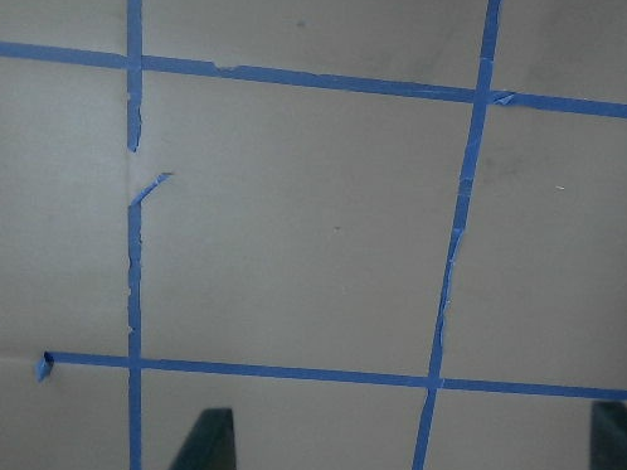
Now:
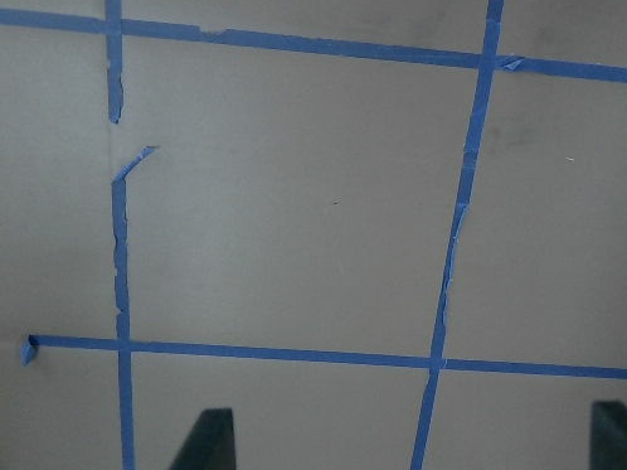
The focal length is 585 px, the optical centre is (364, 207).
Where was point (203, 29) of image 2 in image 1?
[217, 65]
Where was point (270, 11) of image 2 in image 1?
[279, 49]
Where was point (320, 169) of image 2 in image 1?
[324, 195]
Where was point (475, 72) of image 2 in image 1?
[470, 106]
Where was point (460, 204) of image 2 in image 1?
[456, 230]
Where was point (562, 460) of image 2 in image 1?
out of view
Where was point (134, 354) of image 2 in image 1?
[144, 371]
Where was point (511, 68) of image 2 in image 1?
[503, 103]
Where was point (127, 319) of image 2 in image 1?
[139, 337]
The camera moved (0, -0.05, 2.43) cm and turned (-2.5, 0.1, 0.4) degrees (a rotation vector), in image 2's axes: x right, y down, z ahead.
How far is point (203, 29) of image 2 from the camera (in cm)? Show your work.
In image 1: (217, 65)
Lens distortion: small
Corrected for the turn = (217, 65) rotated by (2.5, -0.1, -0.4) degrees = (213, 39)
Shift in x = 213 - 203 = 10 px
Pixels from centre = 213 - 364 = -151 px
Depth = (focal length * move right - pixels from centre * move ahead) / shift = (585 * 0 - (-151) * 2.43) / 10 = (0 - (-366.93)) / 10 = 366.93 / 10 = 36.7 cm
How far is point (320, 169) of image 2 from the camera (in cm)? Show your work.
In image 1: (324, 195)
Lens distortion: small
Corrected for the turn = (324, 195) rotated by (2.5, -0.1, -0.4) degrees = (323, 170)
Shift in x = 323 - 320 = 3 px, too small to triangulate
Estimated depth: about 40.9 cm
